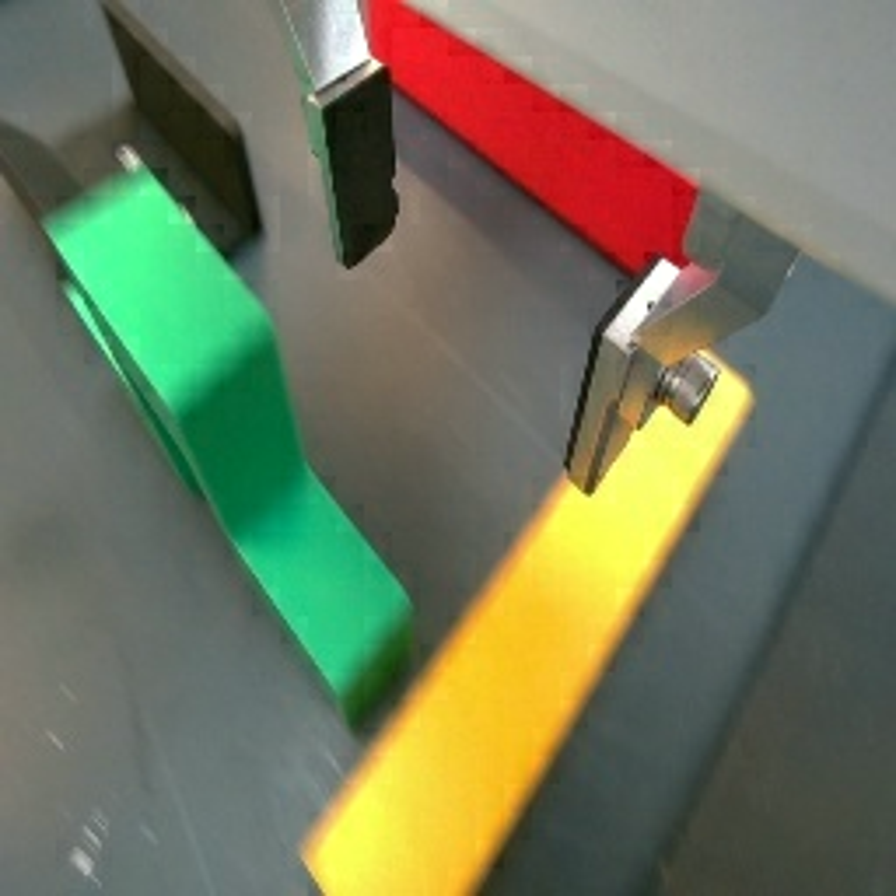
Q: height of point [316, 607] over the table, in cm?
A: 4.4
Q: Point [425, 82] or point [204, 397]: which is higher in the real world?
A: point [204, 397]
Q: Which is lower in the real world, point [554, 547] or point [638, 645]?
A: point [638, 645]
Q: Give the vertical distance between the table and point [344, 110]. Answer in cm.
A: 11.3
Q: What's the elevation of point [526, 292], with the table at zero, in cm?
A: 0.0
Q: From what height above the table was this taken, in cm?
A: 20.5
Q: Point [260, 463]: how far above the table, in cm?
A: 6.2
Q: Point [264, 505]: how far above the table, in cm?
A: 4.7
